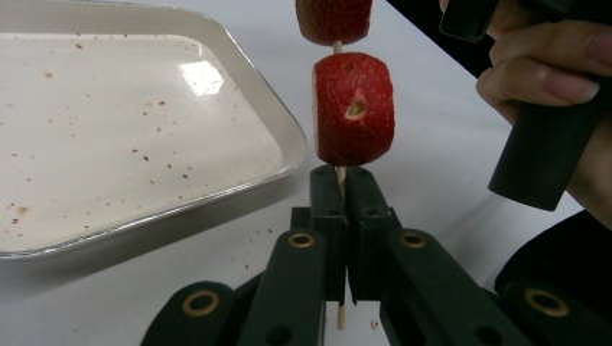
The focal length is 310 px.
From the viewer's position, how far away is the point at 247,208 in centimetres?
15.9

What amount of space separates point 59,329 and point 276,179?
0.10 metres

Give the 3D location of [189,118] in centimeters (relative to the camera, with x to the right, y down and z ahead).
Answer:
(-6.6, -3.1, 17.6)

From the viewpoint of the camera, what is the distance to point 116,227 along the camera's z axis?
112 mm

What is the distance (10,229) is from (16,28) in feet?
0.40

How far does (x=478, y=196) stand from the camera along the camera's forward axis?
0.787 ft

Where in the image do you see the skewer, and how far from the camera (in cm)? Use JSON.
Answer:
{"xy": [339, 175], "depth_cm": 9.5}

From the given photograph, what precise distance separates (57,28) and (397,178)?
0.745ft

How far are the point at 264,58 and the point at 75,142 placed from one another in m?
0.15

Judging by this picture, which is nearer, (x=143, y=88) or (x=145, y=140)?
(x=145, y=140)

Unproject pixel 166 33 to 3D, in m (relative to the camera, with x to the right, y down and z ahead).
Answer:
(-0.096, -0.096, 0.215)

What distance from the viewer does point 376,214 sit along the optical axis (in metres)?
0.08

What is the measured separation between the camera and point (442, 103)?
32.0 cm

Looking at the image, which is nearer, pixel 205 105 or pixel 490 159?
pixel 205 105

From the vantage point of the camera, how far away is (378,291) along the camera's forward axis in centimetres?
7.7

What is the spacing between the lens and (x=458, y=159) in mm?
262

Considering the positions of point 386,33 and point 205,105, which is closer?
point 205,105

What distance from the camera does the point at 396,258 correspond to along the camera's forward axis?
6.4 centimetres
